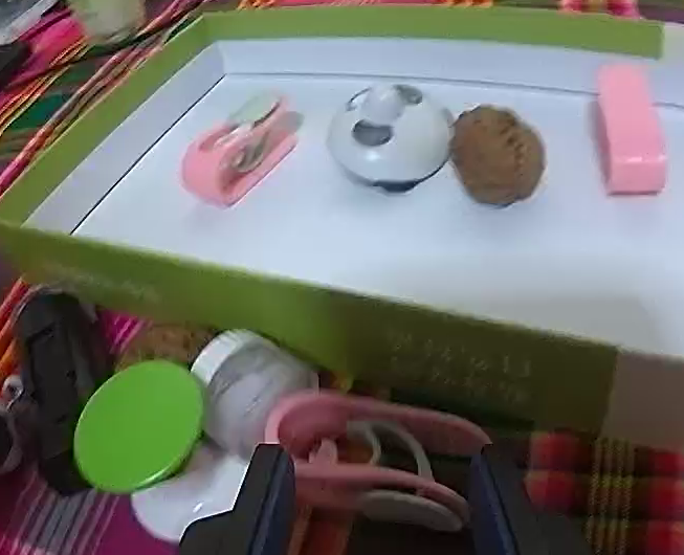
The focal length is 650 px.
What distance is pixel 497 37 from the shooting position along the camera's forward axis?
9.06 inches

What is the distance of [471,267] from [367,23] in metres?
0.125

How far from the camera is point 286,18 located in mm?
266

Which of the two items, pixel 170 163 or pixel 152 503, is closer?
pixel 152 503

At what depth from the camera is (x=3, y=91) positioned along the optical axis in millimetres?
394

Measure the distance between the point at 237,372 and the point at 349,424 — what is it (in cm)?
2.8

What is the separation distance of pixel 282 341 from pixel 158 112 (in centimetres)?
15.2

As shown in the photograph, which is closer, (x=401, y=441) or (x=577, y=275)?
(x=401, y=441)

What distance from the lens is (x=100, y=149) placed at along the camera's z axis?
245 mm

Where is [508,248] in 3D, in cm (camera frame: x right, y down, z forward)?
(4.9, -0.9, 18.5)

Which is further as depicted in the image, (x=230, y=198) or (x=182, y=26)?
(x=182, y=26)

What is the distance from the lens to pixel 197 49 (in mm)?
284

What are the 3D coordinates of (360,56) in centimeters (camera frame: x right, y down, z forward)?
(0.7, -9.5, 26.4)

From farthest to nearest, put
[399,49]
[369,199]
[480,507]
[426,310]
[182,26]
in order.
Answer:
[182,26] → [399,49] → [369,199] → [426,310] → [480,507]

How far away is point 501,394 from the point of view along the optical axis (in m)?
0.142

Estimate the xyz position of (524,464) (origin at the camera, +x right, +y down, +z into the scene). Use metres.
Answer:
(0.041, 0.042, 0.138)

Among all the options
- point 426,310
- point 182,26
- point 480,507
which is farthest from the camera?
point 182,26

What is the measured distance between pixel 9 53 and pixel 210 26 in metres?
0.221

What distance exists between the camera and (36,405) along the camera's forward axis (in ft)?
0.521

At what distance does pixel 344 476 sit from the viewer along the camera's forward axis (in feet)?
0.426

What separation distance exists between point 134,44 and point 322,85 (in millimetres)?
181

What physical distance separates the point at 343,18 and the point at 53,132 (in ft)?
0.566

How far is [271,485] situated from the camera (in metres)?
0.103
